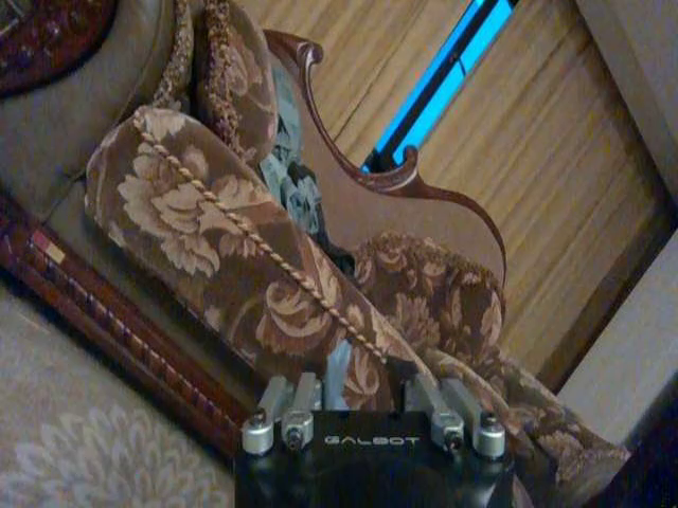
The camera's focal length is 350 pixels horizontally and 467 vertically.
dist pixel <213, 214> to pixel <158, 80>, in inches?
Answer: 9.2 inches.
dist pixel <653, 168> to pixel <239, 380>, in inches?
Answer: 133.7 inches.
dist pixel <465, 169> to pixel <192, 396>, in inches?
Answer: 84.7 inches.
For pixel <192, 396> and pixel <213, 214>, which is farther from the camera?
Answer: Pixel <192, 396>.
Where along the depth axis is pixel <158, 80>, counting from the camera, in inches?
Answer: 25.8 inches.
